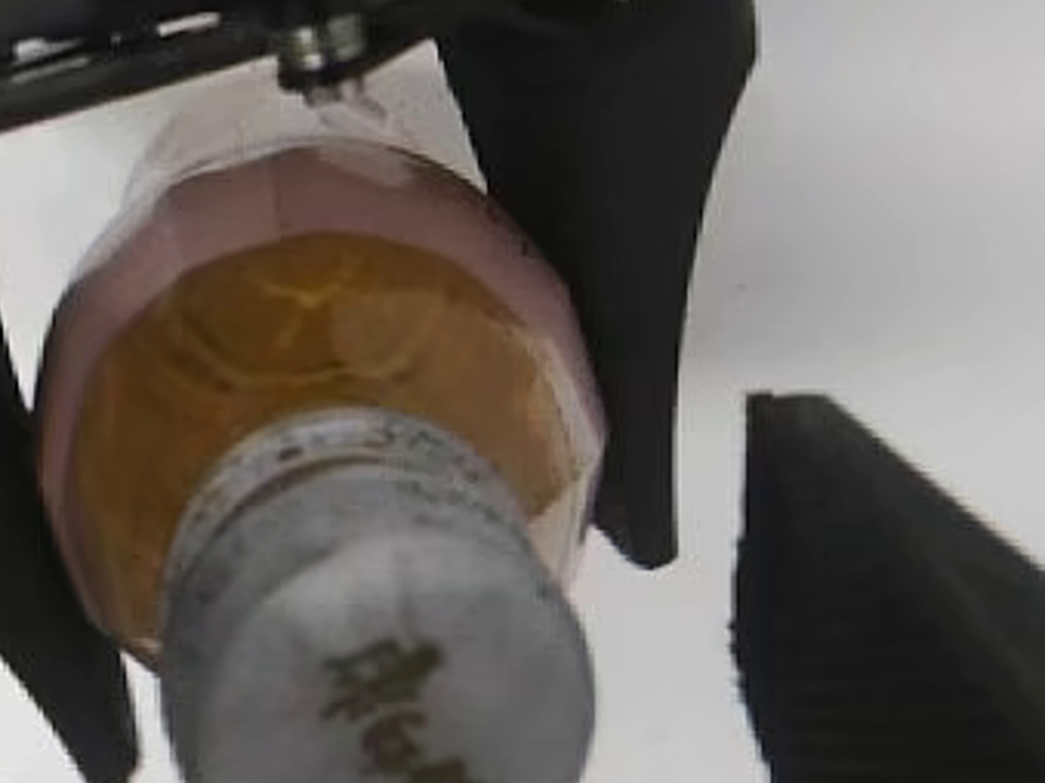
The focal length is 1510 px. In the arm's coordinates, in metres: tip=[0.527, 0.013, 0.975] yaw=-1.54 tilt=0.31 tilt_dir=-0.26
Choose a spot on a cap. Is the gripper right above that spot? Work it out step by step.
Cap: pixel (371, 710)
Going straight down, the gripper lands at: (372, 519)
Offset right in the picture ≈ -0.002 m
Offset up in the picture ≈ -0.005 m
Picture right, in the arm's axes = (cos(yaw), sin(yaw)) = (cos(-1.54), sin(-1.54)) = (0.031, -1.000)
Picture up, in the arm's axes = (-sin(yaw), cos(yaw)) = (1.000, 0.031)
Move = offset right * picture right + offset up * picture up = -0.002 * (0.031, -1.000) + (-0.005) * (1.000, 0.031) = (-0.005, 0.002) m
Goal = tip + move = (0.527, 0.013) + (-0.005, 0.002) = (0.522, 0.015) m
Distance to move = sqrt((-0.005)^2 + 0.002^2) = 0.005 m
Lined up (within 0.02 m)? 0.005 < 0.02, so yes
